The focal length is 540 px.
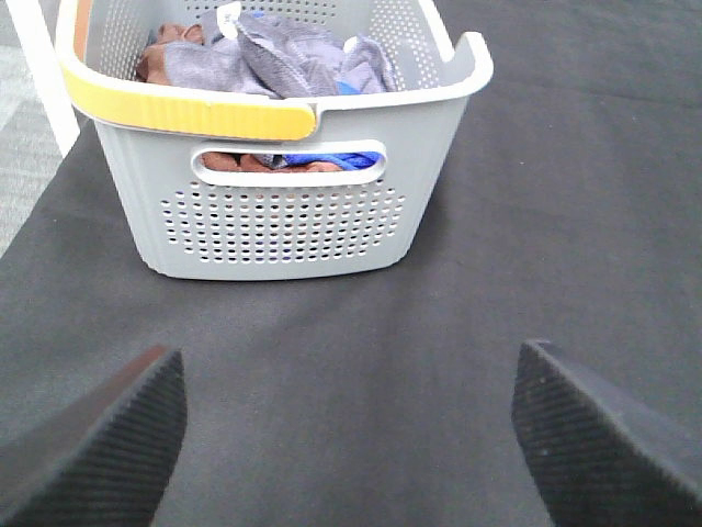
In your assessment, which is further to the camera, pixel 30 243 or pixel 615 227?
pixel 615 227

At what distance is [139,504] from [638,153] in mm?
669

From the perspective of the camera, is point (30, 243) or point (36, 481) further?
point (30, 243)

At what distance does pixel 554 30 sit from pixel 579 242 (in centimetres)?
42.8

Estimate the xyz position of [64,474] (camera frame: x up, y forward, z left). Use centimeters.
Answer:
(-3.1, 7.1, 3.7)

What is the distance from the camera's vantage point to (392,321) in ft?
1.442

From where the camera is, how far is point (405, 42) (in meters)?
0.514

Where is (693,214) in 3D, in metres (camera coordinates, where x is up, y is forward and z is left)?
(0.026, 0.573, -0.361)

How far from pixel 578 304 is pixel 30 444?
0.467 metres

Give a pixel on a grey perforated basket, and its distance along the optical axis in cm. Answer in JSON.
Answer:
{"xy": [297, 220], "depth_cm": 38.4}

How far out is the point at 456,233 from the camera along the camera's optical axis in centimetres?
51.2

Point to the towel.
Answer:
[289,58]

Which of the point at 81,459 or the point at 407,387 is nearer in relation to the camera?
the point at 81,459

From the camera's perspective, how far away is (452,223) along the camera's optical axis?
51.9 centimetres

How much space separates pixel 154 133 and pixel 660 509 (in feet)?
0.979

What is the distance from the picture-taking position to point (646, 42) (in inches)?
32.21

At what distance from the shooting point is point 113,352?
0.393 meters

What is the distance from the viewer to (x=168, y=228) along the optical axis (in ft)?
1.260

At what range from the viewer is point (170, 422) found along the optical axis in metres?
0.109
